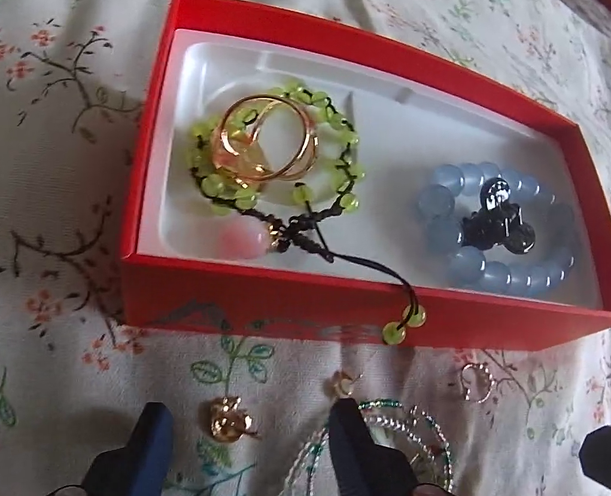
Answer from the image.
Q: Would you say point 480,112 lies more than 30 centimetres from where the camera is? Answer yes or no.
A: no
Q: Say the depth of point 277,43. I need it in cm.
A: 13.8
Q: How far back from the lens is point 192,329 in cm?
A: 13.0
